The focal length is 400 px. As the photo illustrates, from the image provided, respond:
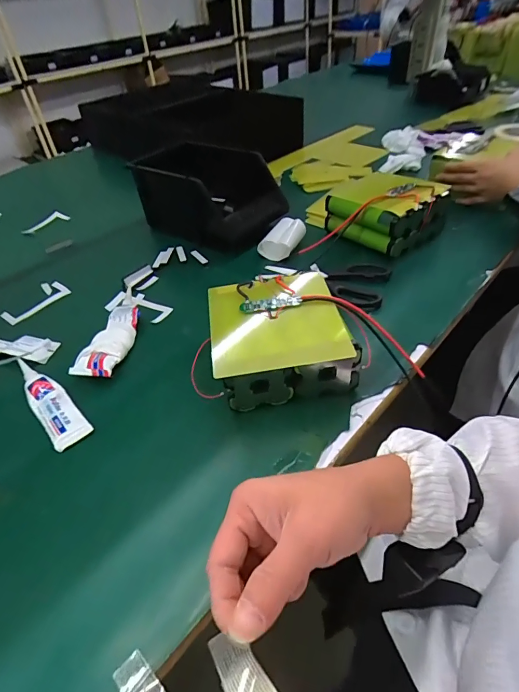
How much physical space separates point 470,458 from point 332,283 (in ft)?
1.05

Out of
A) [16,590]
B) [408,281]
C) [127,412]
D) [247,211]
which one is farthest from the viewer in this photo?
[247,211]

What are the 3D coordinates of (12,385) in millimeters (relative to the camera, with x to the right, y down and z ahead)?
(-288, 46, 465)

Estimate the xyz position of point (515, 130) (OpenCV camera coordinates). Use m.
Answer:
(0.611, -0.516, 0.957)

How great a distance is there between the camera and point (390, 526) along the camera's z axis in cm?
27.8

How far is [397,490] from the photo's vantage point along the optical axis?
0.878 ft

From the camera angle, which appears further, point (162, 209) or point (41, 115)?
point (41, 115)

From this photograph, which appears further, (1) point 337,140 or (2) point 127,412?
(1) point 337,140

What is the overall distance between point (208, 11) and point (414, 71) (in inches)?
64.33

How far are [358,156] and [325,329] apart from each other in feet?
2.61

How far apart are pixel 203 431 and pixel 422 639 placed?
0.29 metres

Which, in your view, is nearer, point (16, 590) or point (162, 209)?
point (16, 590)

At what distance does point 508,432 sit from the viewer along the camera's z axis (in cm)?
32.7

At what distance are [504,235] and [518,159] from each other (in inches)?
5.49

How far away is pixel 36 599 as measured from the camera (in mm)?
321

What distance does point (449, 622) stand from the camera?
38.6 centimetres

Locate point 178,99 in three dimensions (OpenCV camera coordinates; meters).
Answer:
(-0.241, -0.734, 1.193)

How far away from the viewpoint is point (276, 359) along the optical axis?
37.3 centimetres

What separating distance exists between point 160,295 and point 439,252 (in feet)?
1.42

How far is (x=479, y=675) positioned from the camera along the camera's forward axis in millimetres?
273

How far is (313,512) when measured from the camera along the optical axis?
0.23m

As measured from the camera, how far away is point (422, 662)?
14.85 inches

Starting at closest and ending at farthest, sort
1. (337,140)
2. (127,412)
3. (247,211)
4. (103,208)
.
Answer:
1. (127,412)
2. (247,211)
3. (337,140)
4. (103,208)
